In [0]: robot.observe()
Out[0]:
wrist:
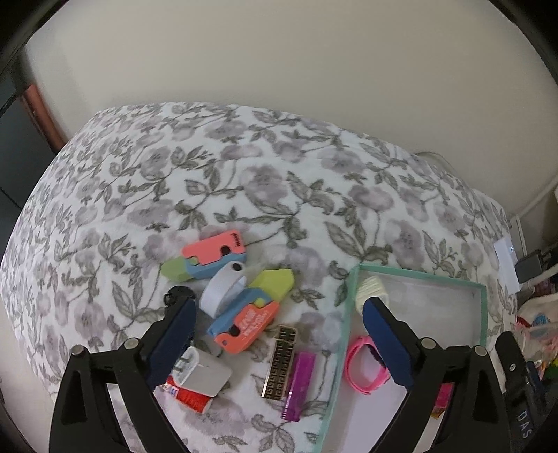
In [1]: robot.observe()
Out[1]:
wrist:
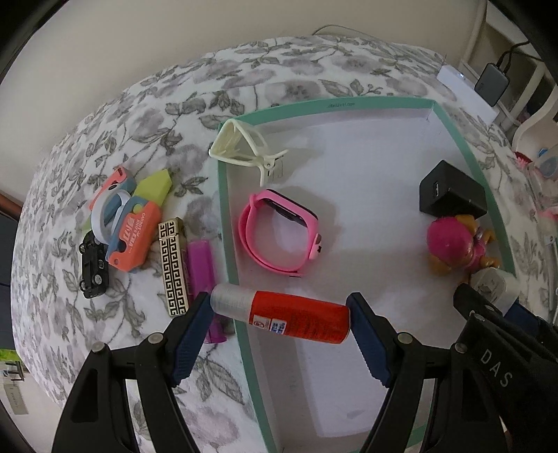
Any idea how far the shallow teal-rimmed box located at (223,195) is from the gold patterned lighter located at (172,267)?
around 70 mm

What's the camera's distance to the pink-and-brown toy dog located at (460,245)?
around 105 mm

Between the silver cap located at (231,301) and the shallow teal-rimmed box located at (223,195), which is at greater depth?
the shallow teal-rimmed box

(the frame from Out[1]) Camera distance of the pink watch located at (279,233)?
around 162 mm

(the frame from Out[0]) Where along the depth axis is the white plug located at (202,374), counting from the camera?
around 157 mm

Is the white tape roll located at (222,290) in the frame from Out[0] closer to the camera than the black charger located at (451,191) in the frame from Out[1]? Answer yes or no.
no

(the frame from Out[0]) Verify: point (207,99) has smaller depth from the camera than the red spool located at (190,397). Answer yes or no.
no

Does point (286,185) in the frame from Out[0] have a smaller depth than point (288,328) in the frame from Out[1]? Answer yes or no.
no

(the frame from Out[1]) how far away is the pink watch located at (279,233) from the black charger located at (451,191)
around 134 mm

